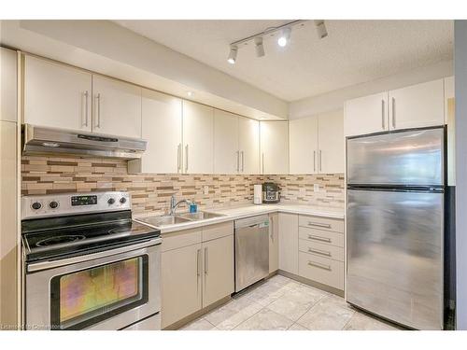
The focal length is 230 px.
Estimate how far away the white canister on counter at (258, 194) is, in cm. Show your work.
Edges: (258, 184), (257, 204)
True span: about 30.3 cm
Span in pixels = sqrt((258 - 257)^2 + (204 - 184)^2) = 20 px
Distance from the camera = focal length * true span / span in pixels = 230 * 30.3 / 20 = 348.4 cm
